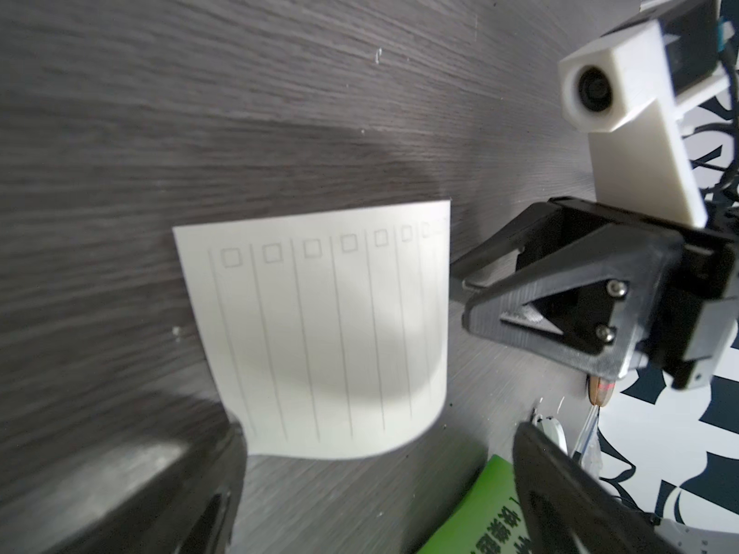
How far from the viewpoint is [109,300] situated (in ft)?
0.235

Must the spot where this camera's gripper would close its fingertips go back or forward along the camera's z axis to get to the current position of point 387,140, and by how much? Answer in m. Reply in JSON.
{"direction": "forward", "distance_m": 0.027}

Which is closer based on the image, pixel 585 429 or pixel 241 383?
pixel 241 383

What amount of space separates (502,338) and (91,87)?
0.151m

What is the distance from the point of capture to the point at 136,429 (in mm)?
80

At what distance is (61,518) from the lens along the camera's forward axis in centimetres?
7.2

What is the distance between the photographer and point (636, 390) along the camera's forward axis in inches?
26.99

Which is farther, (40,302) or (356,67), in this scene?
(356,67)

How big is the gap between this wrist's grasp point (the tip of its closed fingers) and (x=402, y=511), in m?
0.112

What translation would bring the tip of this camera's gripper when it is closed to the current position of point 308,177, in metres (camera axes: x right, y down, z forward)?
(-0.021, -0.078, 0.005)

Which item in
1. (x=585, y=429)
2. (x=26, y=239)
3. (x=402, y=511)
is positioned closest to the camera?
(x=26, y=239)

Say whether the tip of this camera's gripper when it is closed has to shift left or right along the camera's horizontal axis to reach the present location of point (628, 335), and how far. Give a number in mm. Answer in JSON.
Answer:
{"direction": "right", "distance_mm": 109}

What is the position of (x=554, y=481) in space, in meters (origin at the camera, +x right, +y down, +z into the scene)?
(0.046, 0.047, 0.077)

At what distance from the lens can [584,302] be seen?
13.9 centimetres

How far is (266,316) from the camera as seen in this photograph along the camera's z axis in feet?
0.287

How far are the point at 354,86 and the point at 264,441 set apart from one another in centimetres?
11.6

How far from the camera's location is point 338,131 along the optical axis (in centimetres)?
10.7

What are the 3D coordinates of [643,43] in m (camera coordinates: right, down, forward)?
(0.100, -0.080, 0.109)

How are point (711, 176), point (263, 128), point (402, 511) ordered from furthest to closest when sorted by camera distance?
point (711, 176), point (402, 511), point (263, 128)

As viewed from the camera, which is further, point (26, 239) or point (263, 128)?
point (263, 128)

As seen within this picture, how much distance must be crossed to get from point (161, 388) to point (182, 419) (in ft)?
0.037

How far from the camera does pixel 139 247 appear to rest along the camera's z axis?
0.074 metres

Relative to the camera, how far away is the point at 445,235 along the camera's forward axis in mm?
104

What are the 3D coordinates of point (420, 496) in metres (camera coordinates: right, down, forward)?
(0.031, 0.123, 0.189)

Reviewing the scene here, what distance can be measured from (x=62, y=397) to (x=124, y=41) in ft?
0.240

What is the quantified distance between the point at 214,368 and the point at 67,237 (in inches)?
1.77

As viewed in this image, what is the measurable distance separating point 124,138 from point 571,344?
0.566 ft
